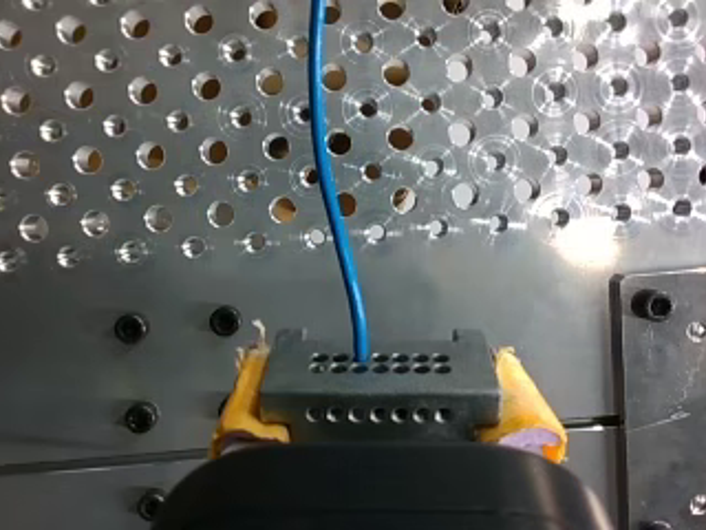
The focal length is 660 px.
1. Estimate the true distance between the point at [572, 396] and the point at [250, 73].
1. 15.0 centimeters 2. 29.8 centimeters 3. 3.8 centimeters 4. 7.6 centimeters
1
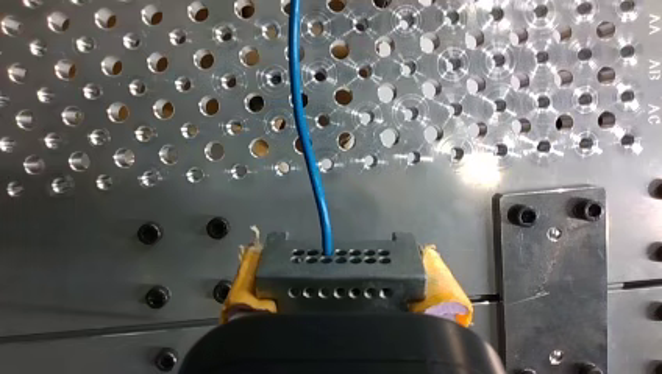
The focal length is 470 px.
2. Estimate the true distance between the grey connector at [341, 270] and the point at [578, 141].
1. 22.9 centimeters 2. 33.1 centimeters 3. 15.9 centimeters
3
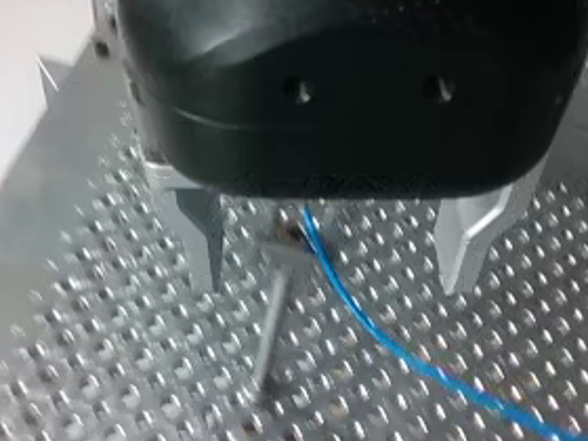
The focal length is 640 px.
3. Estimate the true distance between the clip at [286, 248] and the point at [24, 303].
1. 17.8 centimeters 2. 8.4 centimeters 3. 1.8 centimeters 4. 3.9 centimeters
1
